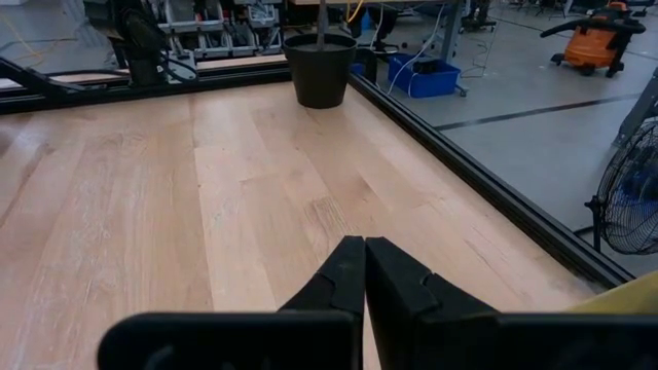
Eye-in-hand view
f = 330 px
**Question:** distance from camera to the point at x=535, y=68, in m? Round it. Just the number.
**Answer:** 3.5

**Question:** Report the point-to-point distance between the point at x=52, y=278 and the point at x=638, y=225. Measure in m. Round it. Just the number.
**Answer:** 1.8

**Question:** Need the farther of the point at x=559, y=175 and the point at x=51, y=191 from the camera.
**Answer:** point at x=559, y=175

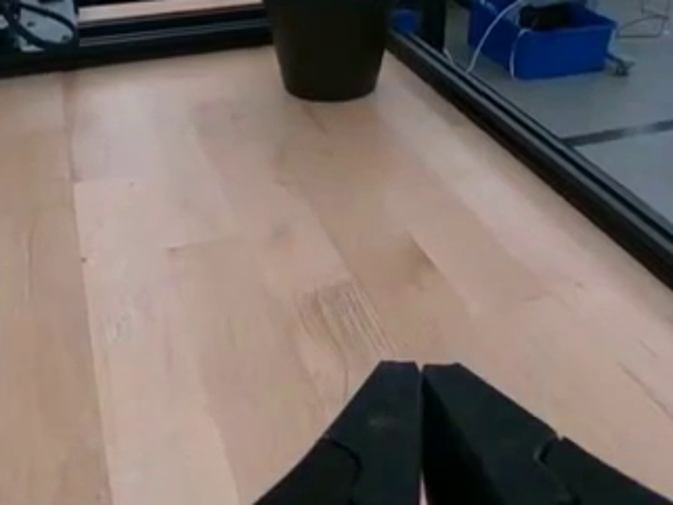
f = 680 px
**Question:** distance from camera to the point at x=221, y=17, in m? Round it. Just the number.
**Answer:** 0.7

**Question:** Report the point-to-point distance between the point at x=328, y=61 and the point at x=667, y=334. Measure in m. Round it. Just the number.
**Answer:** 0.3

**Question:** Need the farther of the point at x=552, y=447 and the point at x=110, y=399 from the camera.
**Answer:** point at x=110, y=399

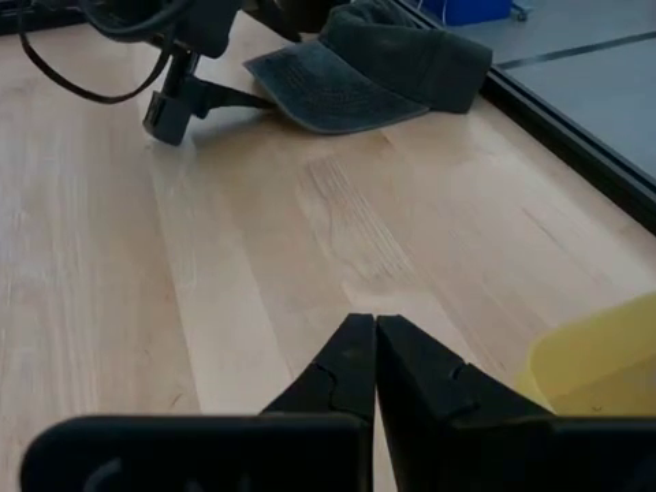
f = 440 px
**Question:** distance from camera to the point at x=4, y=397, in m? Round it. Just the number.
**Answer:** 0.2

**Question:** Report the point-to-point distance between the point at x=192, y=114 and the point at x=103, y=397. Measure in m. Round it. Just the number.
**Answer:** 0.2

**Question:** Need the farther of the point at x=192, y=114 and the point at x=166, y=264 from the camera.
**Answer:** point at x=192, y=114

